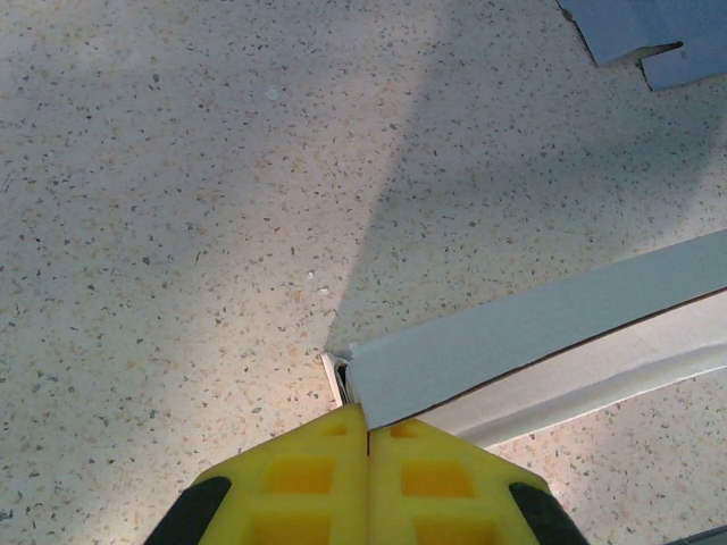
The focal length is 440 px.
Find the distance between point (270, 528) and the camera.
I'd say 0.059 metres.
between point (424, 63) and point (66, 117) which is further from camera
Farther: point (424, 63)
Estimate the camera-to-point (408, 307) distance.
Maybe 0.239 metres.
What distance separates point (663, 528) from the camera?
It's roughly 0.235 metres from the lens.
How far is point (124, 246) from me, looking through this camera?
Roughly 0.221 metres.
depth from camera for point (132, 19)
Point (132, 19) sits about 0.250 metres away.
